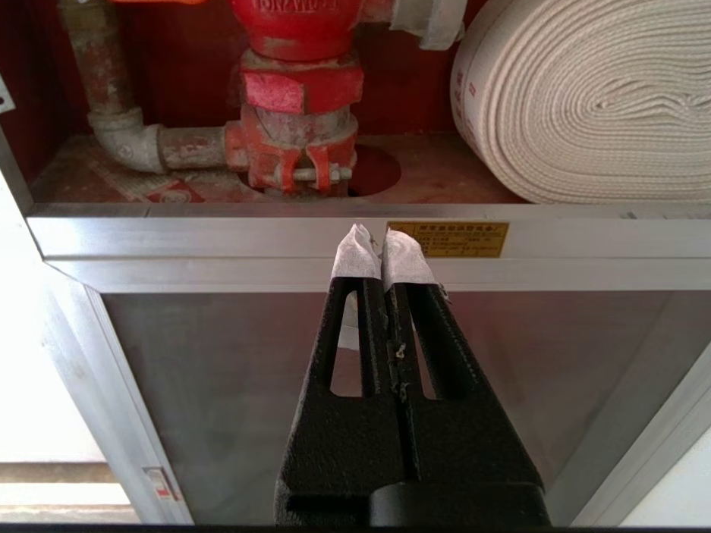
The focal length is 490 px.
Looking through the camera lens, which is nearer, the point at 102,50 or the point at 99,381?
the point at 102,50

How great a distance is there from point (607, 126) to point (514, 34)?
0.342 ft

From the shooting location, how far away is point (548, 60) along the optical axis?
0.329 metres

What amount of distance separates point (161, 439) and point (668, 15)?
594mm

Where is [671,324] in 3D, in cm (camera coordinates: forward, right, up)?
(45.1, 28.8, -5.3)

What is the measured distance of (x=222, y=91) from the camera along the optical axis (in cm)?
41.3

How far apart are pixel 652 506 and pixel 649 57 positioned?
2.003 feet

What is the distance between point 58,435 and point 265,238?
826 mm

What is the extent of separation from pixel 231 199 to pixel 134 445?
1.082 ft

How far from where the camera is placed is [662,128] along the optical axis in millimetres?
364

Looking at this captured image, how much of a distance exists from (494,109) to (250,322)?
26.0 cm

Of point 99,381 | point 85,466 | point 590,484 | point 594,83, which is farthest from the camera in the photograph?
point 85,466

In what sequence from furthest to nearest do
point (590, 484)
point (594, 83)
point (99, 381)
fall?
point (590, 484) → point (99, 381) → point (594, 83)

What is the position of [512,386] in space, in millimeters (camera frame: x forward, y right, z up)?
(510, 162, -124)

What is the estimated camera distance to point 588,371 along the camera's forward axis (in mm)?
496

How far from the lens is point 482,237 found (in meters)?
0.369

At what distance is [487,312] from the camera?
16.96 inches

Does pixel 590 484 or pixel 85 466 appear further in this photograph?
pixel 85 466

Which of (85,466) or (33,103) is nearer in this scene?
(33,103)

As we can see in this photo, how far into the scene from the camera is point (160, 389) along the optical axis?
47.9cm

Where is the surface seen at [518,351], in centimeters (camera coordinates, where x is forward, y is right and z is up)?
(46.9, 15.5, -8.1)

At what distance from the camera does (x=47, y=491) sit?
0.997 meters

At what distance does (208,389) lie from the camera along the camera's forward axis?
0.484 metres
